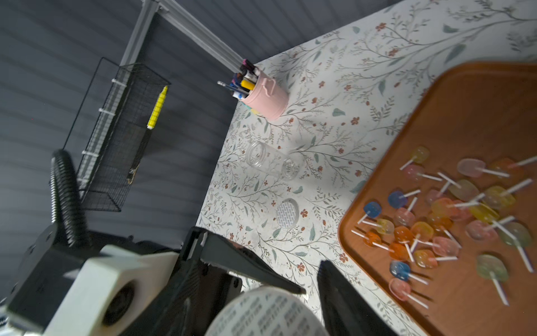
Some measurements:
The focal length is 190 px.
* **TCP lateral offset to the orange tray at (474, 117):** right 276 millimetres
* **fingertips to the orange tray at (474, 117) along approach axis:** 183 millimetres
